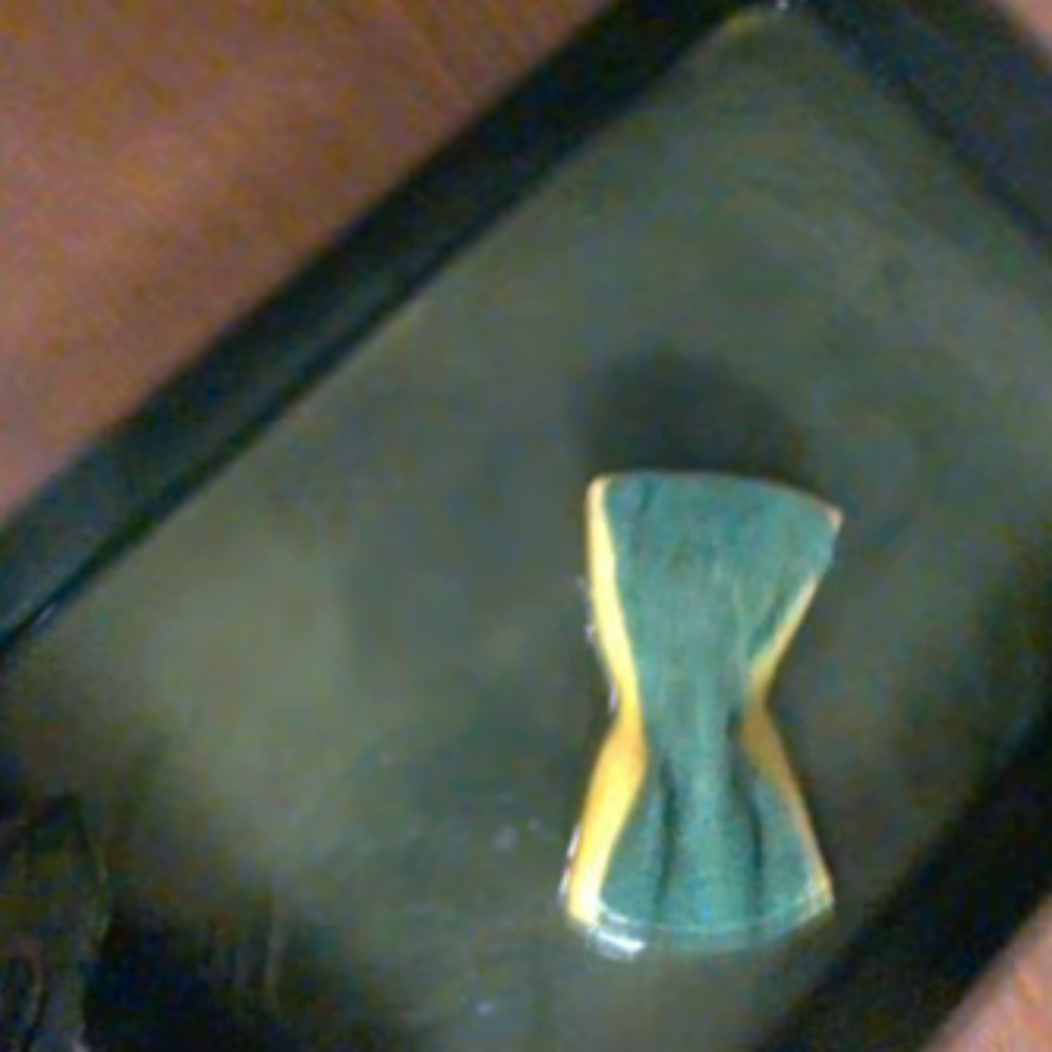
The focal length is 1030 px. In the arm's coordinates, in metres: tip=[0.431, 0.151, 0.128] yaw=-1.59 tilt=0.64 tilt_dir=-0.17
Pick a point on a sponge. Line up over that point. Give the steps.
Sponge: at (700, 710)
Spot straight below the gripper: (538, 748)
Error right in the image ≈ 0.031 m
Error up in the image ≈ 0.009 m
Image right, in the arm's axes = (cos(yaw), sin(yaw)) = (cos(-1.59), sin(-1.59)) = (-0.019, -1.000)
Image up, in the arm's axes = (-sin(yaw), cos(yaw)) = (1.000, -0.019)
Move = error right × image right + error up × image up = 0.031 × (-0.019, -1.000) + 0.009 × (1.000, -0.019) = (0.008, -0.031) m
Target = tip + move = (0.431, 0.151) + (0.008, -0.031) = (0.439, 0.120) m
Distance to move = √(0.008² + (-0.031)²) = 0.032 m
Lined up before moving (within 0.02 m)? 0.032 ≥ 0.02, so no
